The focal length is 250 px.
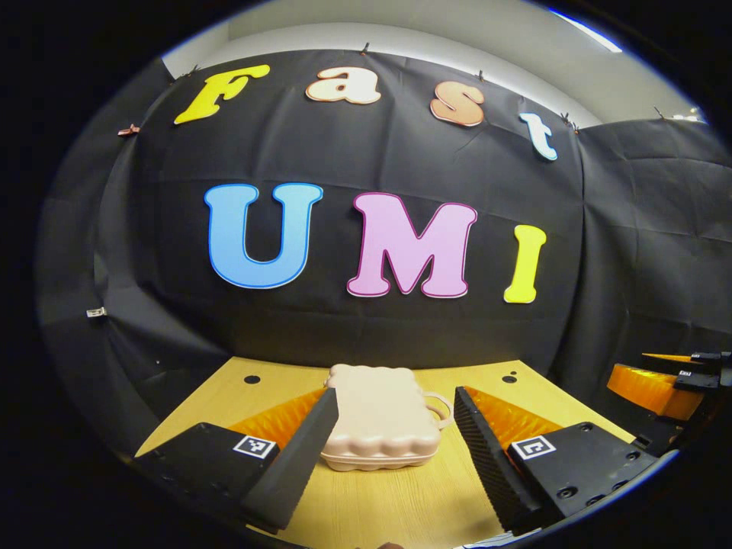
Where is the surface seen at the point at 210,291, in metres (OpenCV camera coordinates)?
(-0.477, 0.056, 0.638)

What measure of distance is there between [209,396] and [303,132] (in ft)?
2.989

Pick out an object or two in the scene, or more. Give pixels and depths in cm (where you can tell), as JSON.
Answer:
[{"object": "suitcase", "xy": [381, 423], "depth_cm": 39.7}, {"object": "wooden desk", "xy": [406, 503]}]

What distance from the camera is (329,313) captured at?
27.41 inches

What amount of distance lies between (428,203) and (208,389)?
0.923 m

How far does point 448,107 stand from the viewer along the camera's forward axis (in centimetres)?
64.8

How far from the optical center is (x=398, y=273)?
2.257 feet

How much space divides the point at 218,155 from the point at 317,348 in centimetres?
76.2

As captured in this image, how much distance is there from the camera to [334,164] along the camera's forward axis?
625 mm

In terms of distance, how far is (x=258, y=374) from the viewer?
0.694 meters

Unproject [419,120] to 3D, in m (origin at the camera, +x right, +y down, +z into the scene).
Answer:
(0.157, -0.582, 0.643)

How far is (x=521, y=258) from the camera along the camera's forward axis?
2.464 ft

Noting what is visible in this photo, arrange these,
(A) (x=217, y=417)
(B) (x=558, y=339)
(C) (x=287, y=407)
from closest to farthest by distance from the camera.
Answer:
(C) (x=287, y=407), (A) (x=217, y=417), (B) (x=558, y=339)

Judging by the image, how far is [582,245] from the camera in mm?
781

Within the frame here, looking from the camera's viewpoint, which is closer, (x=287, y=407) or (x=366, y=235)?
(x=287, y=407)

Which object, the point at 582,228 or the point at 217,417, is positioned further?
the point at 582,228

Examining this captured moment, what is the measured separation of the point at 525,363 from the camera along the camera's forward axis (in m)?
0.810

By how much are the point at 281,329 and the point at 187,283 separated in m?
0.356
